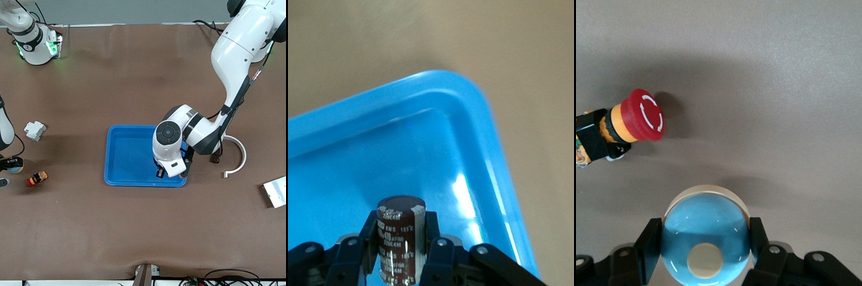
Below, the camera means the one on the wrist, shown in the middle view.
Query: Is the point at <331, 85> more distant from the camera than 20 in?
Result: no
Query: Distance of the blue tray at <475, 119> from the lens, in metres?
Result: 0.150
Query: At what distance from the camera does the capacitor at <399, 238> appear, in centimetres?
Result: 12.8
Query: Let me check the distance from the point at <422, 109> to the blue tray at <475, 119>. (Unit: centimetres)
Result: 4.2
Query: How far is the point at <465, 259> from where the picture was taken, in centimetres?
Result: 11.2
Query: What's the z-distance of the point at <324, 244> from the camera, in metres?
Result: 0.184
